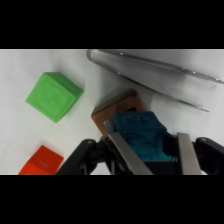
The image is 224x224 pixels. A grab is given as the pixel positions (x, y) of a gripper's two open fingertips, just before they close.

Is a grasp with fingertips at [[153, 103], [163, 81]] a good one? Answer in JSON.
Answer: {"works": true}

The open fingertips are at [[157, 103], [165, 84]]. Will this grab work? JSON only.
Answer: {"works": true}

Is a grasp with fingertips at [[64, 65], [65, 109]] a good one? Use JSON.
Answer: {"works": false, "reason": "finger_hits_object"}

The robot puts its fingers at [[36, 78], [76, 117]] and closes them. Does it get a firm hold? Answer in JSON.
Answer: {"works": true}

